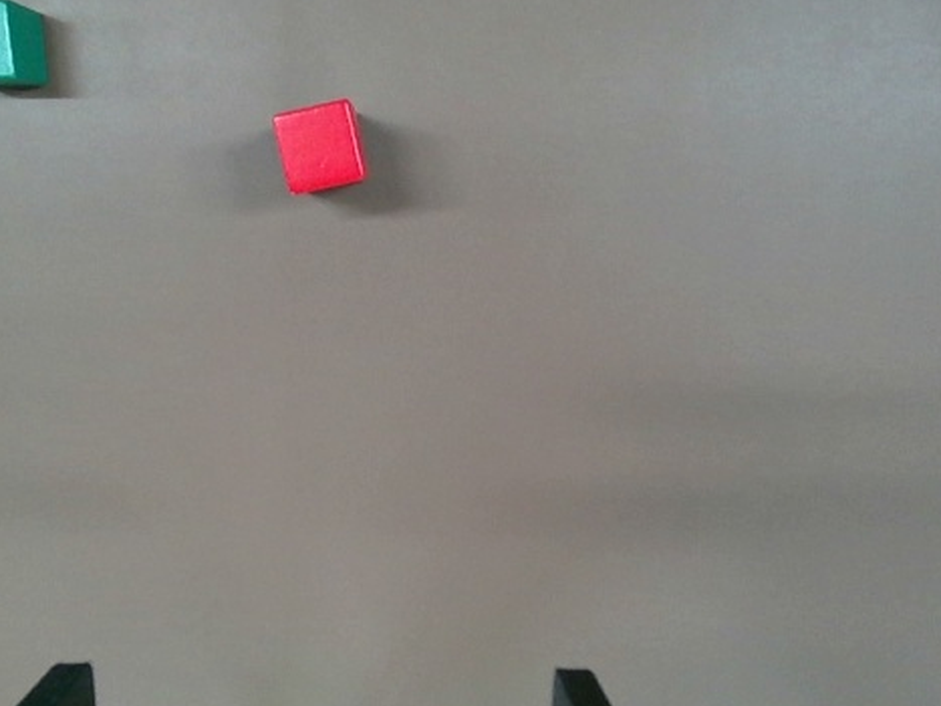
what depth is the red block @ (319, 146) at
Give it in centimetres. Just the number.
51.0
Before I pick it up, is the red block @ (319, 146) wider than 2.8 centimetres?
yes
